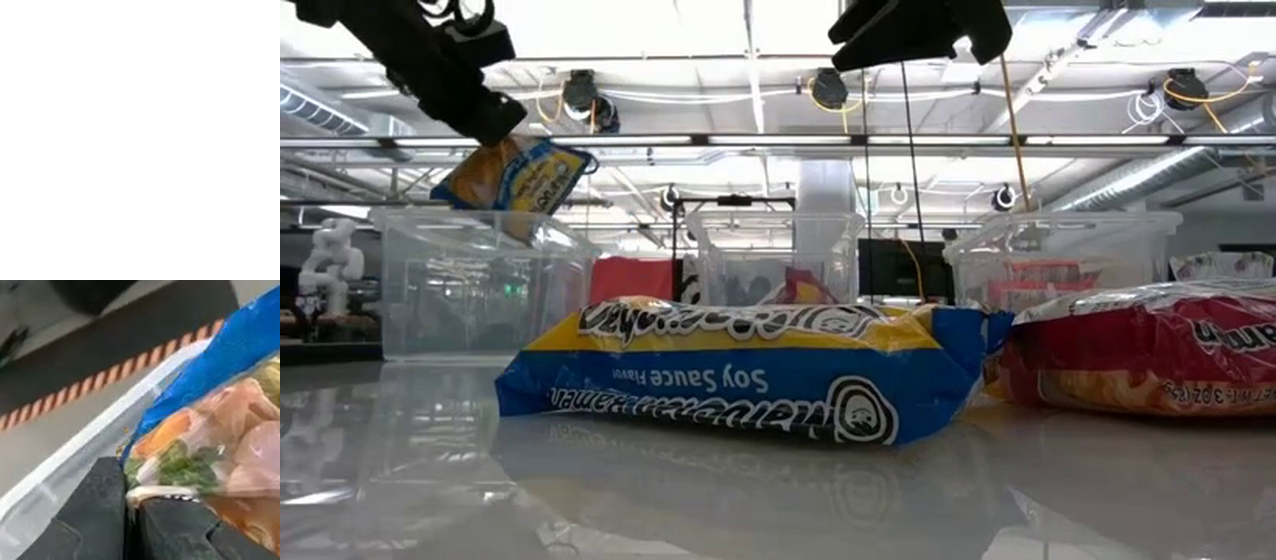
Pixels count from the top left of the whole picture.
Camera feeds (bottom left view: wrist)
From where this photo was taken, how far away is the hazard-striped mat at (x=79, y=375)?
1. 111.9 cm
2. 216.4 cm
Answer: 2.
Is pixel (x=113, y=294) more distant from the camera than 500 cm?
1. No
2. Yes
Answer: 1.
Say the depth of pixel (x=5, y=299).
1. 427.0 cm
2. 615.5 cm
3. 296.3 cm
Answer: 3.
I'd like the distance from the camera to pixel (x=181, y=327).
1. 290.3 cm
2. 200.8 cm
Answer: 2.
